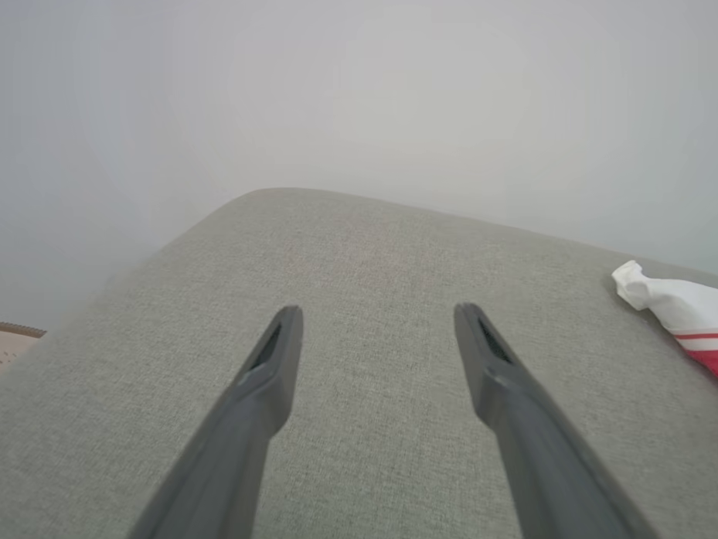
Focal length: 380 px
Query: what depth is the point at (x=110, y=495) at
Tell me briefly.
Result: The point at (x=110, y=495) lies at roughly 7.7in from the camera.
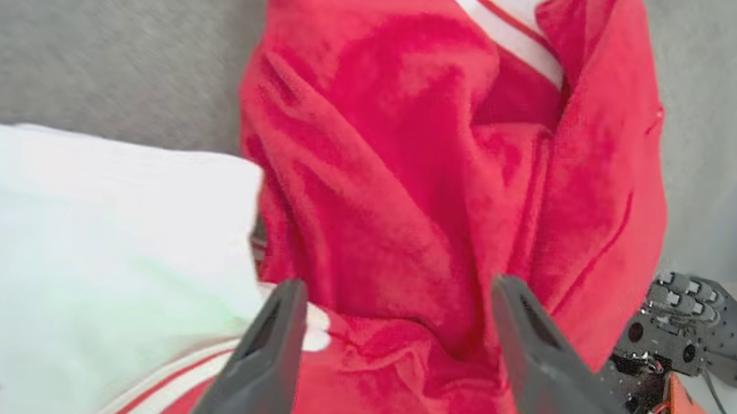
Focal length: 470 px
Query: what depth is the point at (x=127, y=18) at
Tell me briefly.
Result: The point at (x=127, y=18) lies at roughly 6.2in from the camera.
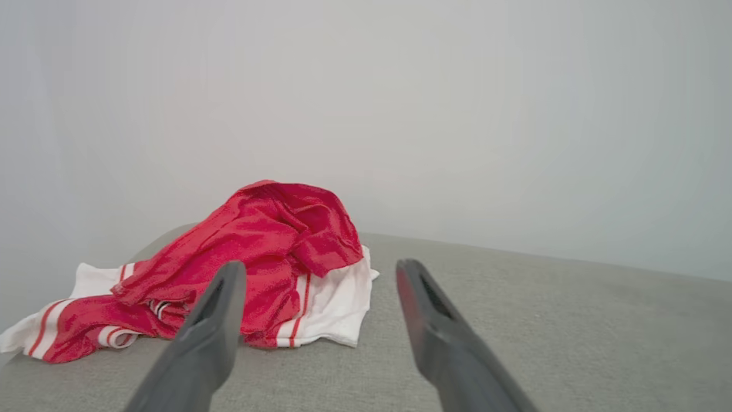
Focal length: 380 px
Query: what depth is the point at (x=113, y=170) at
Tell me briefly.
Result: The point at (x=113, y=170) lies at roughly 23.8in from the camera.
